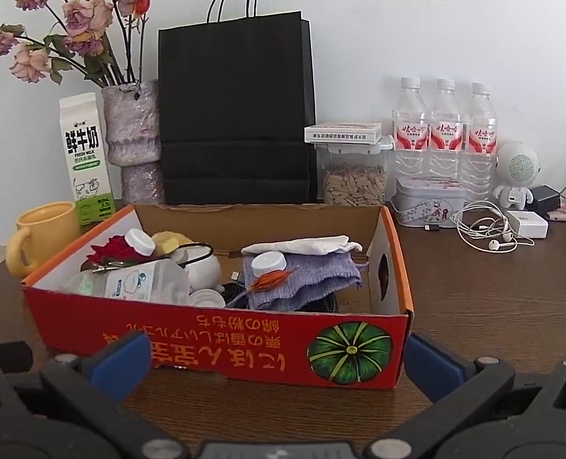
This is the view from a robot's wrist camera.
the point at x=79, y=30 depth from viewpoint (cm): 48.7
closest to lens, the point at x=194, y=325 or the point at x=340, y=168: point at x=194, y=325
the point at x=60, y=393 distance from lens (cm): 6.7
extra camera distance the point at x=558, y=52 compared to the point at x=129, y=348 (cm): 42.5
the point at x=520, y=28 distance from viewpoint (cm): 53.8
